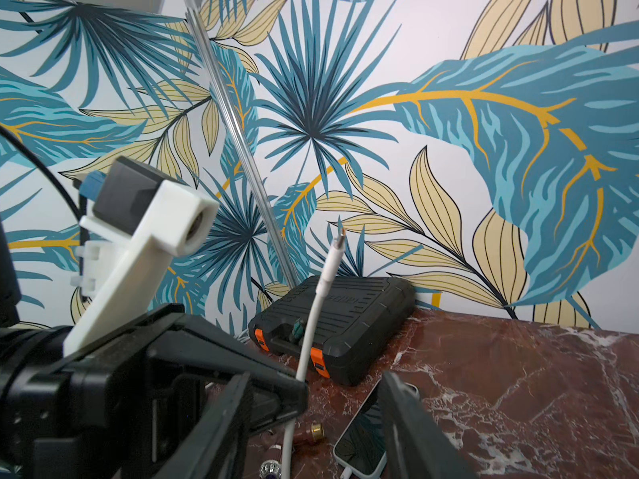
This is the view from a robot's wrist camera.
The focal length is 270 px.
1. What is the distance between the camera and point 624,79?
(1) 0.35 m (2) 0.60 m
1
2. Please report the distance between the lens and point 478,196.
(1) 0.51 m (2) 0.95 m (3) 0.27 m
1
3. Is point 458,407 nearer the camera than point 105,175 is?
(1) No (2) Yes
1
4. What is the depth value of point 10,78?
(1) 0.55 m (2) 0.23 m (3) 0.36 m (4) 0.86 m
1
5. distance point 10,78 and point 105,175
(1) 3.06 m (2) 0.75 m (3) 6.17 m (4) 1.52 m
2
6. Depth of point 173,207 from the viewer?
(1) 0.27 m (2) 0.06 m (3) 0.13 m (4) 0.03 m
3
